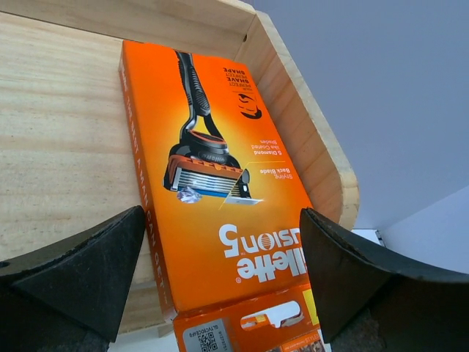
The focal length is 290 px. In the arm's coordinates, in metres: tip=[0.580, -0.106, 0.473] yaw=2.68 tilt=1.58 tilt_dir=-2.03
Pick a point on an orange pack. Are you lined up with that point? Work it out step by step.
Orange pack: at (223, 194)
Where the gripper would land if lowered straight down: (222, 213)
Gap right in the image ≈ 0.000 m
Gap up in the image ≈ 0.012 m
Image right, in the arm's axes = (cos(yaw), sin(yaw)) = (cos(2.68), sin(2.68)) = (-0.895, 0.445)
Image up, in the arm's axes = (-sin(yaw), cos(yaw)) = (-0.445, -0.895)
Move = gap right * image right + gap up * image up = 0.000 * (-0.895, 0.445) + 0.012 * (-0.445, -0.895) = (-0.005, -0.011) m
Target = tip + move = (0.580, -0.106) + (-0.005, -0.011) = (0.575, -0.117) m
Distance to move = sqrt((-0.005)^2 + (-0.011)^2) = 0.012 m
Lined up (within 0.02 m)? 0.012 < 0.02, so yes
